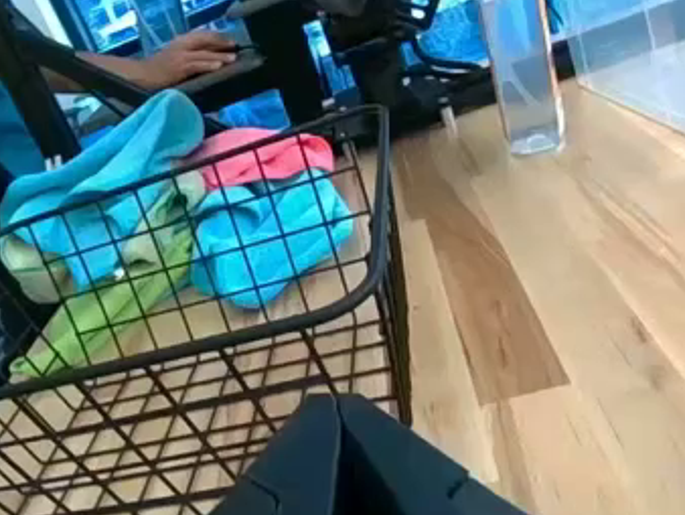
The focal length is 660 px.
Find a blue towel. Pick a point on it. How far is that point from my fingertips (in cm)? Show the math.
Where the fingertips would meet: pixel (343, 420), depth ≈ 10.9 cm
Blue towel: pixel (238, 268), depth ≈ 51.3 cm
Ahead = object depth − fingertip depth = 51.3 − 10.9 = 40.4 cm
Right of the fingertips ≈ -4.3 cm
Down from the fingertips ≈ -4.9 cm
Straight-line distance = √(ahead² + right² + down²) = √(40.4² + (-4.3)² + (-4.9)²) = 40.9 cm
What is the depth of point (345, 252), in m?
0.52
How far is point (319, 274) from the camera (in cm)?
50.4
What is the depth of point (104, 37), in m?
3.61
